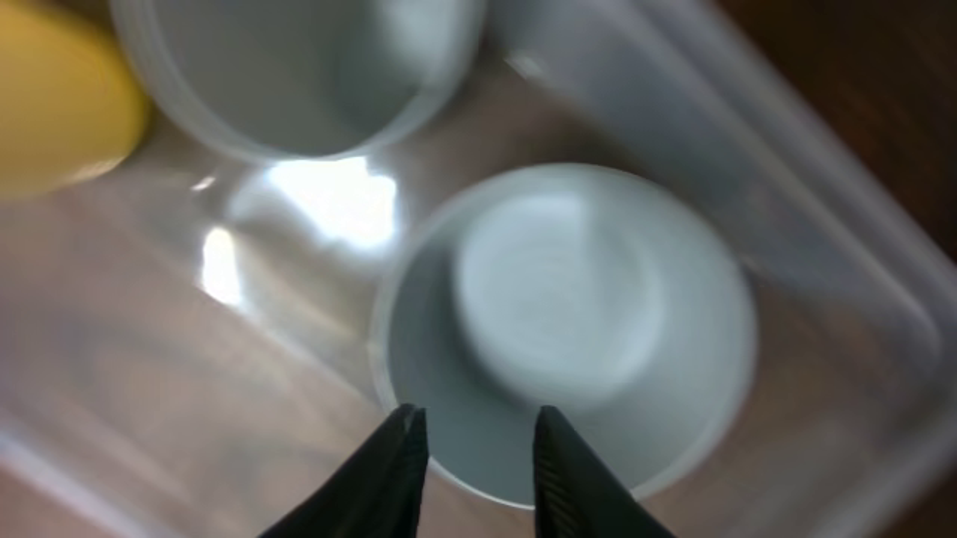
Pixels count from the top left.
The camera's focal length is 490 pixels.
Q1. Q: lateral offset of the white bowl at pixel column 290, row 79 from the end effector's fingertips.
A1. left by 7.4cm

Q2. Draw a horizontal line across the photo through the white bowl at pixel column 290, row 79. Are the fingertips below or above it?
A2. below

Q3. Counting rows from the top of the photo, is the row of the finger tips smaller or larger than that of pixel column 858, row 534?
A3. smaller

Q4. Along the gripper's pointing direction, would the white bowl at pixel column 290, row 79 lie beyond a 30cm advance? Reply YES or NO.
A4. NO

